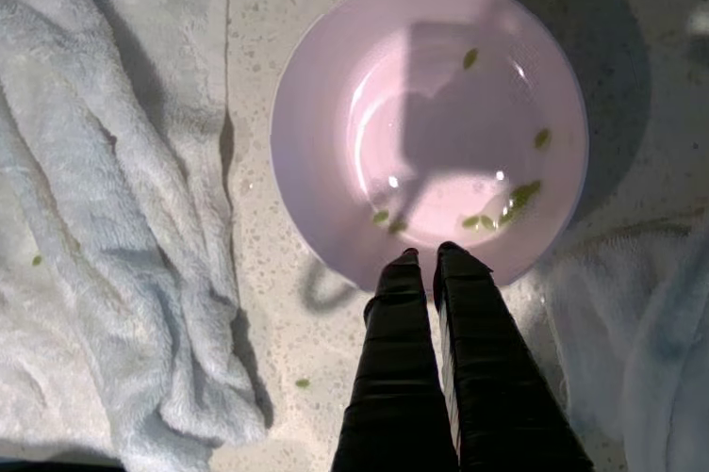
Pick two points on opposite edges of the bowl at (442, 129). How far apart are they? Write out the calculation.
Actual span ≈ 12.0 cm
Opposite edges: (268, 138), (587, 122)
Apparent span = √((587 - 268)² + (138 - 122)²) = 319 px
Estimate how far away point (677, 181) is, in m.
0.244
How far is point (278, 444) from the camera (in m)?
0.347
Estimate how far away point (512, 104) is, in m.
0.248
